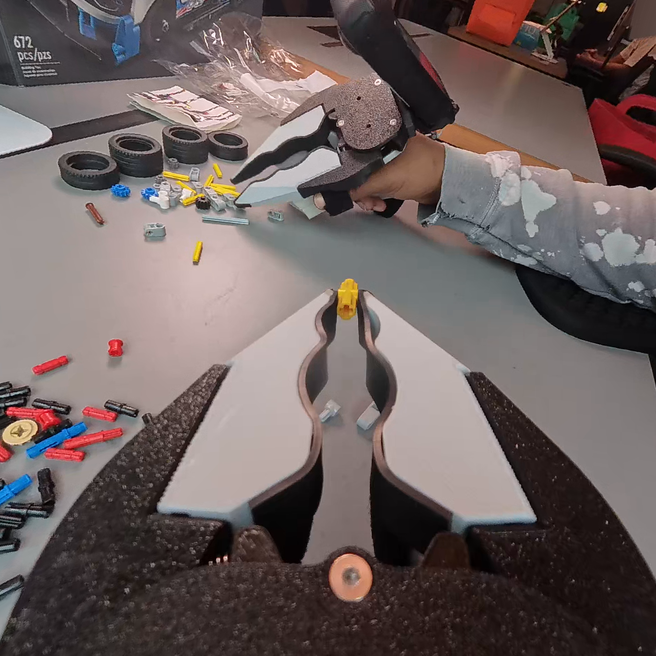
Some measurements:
viewer distance to the desk @ <45, 274> (cm) = 25.9
viewer distance to the spot at pixel <385, 97> (cm) = 29.7
viewer distance to the spot at pixel <261, 246> (cm) = 33.0
viewer distance to the spot at pixel <87, 39> (cm) = 45.5
viewer distance to the spot at pixel <538, 262> (cm) = 36.2
viewer distance to the spot at pixel <142, 237> (cm) = 30.5
the spot at pixel <510, 474> depth from viewpoint (cm) = 6.8
range to the spot at pixel <150, 478> (cm) = 7.0
